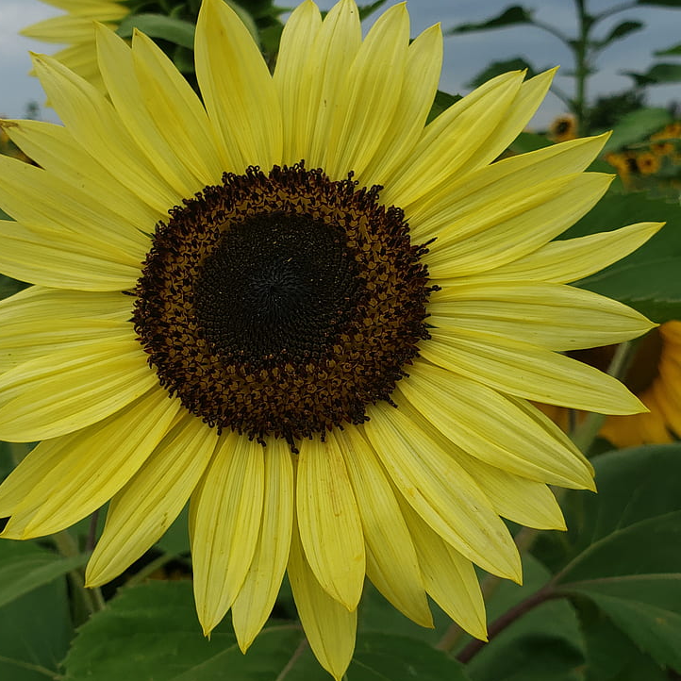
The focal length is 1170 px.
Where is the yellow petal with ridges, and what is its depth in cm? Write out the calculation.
Position in the image: (536, 312)
Endpoints: (432, 301), (651, 326)
Size in pixels = √((651 − 432)² + (326 − 301)²) = 220 px
Actual size ≈ 5.7 cm
Depth = focal length × actual size ÷ size in pixels = 1170 × 5.7 ÷ 220 = 30.3 cm
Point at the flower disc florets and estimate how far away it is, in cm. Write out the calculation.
Position in the image: (282, 302)
Endpoints: (137, 329), (426, 274)
Size in pixels = √((426 − 137)² + (329 − 274)²) = 294 px
Actual size ≈ 8.4 cm
Depth = focal length × actual size ÷ size in pixels = 1170 × 8.4 ÷ 294 = 33.4 cm
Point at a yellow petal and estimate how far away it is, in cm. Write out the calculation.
Position in the image: (268, 546)
Endpoints: (243, 651), (286, 443)
Size in pixels = √((286 − 243)² + (651 − 443)²) = 212 px
Actual size ≈ 5.6 cm
Depth = focal length × actual size ÷ size in pixels = 1170 × 5.6 ÷ 212 = 30.9 cm
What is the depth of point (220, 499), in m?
0.320
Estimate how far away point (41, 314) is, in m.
0.328
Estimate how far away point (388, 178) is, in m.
0.324
